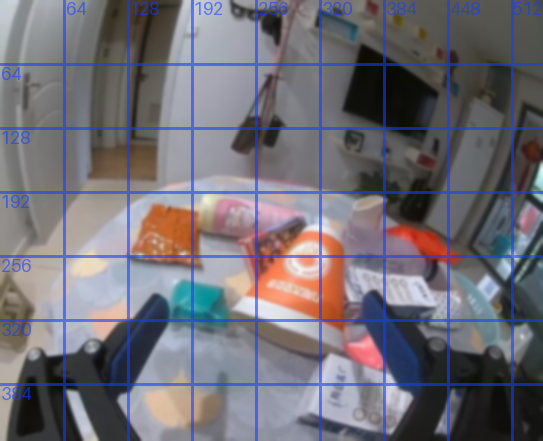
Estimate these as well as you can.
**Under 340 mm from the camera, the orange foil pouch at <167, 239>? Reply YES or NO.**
YES

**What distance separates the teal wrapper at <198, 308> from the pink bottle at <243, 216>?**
132 mm

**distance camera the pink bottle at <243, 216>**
289 mm

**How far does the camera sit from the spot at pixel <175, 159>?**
1703 mm

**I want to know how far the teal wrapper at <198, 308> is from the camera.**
186 mm

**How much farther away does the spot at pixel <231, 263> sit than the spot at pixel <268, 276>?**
63 mm

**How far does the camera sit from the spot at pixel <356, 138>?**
1936 mm

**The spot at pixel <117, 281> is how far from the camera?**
207 mm

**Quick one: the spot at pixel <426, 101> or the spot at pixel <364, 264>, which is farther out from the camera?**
the spot at pixel <426, 101>

